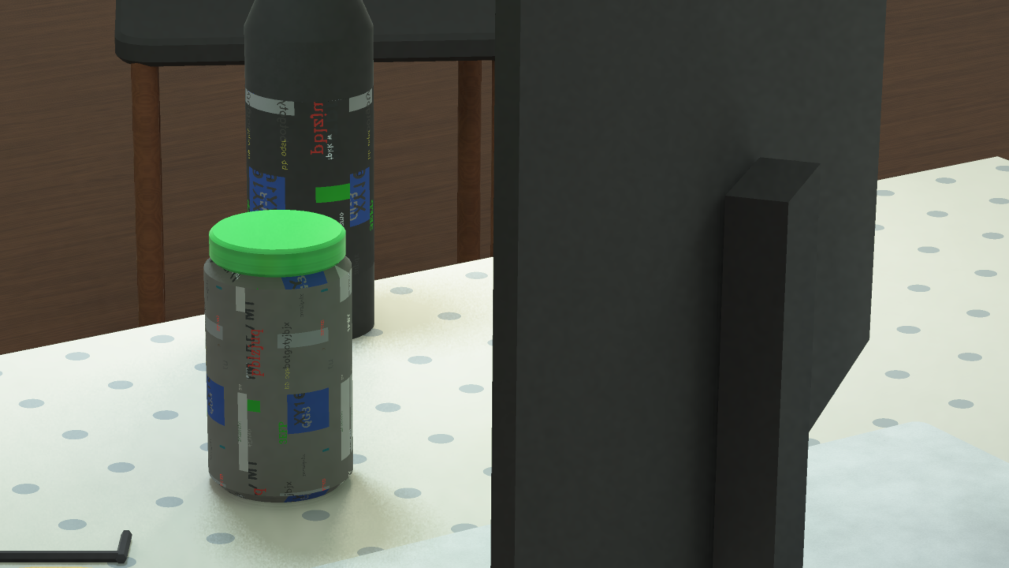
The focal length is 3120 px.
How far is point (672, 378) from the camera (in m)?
1.160
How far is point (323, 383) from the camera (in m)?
1.617
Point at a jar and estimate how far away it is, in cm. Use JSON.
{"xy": [278, 355], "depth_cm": 160.2}
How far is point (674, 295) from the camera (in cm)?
115.0
